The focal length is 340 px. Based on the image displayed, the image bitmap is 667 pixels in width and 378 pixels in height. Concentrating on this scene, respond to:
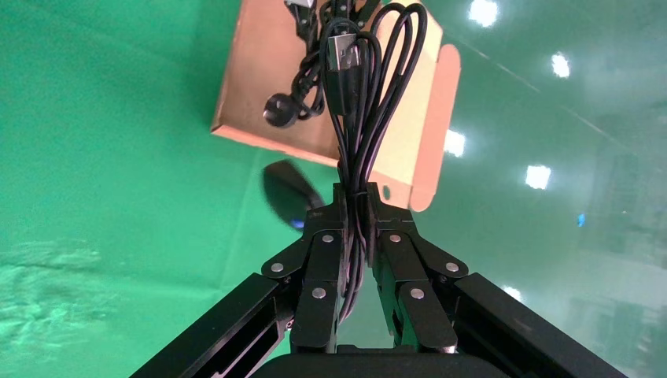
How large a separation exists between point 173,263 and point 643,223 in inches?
53.62

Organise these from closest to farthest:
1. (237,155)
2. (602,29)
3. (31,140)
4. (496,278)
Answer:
(31,140)
(237,155)
(496,278)
(602,29)

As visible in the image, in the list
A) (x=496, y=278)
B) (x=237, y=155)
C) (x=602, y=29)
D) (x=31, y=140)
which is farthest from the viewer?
(x=602, y=29)

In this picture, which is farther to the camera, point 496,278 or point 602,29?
point 602,29

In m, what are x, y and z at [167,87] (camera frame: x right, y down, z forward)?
(-0.196, -0.124, 0.399)

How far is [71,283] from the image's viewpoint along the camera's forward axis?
14.35 inches

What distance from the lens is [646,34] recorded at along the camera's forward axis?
1.010 metres

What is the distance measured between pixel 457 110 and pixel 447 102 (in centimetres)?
2.9

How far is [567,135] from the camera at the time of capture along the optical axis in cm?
83.4

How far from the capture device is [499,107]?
699 mm

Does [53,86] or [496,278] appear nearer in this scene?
[53,86]

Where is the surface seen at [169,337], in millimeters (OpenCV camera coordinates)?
(-204, 177, 417)

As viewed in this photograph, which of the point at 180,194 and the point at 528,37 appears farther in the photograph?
the point at 528,37

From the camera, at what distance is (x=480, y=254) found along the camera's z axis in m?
0.695

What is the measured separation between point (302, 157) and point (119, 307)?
282 mm

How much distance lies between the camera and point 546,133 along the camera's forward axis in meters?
0.787

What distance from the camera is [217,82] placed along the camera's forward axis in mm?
426

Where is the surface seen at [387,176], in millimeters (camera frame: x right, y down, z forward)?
(85, -28, 565)

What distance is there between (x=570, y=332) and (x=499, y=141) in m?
0.594

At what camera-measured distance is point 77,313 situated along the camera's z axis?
0.368 metres

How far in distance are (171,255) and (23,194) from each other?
0.154 metres

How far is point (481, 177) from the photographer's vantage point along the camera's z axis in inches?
26.95

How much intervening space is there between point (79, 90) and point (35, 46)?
0.171ft
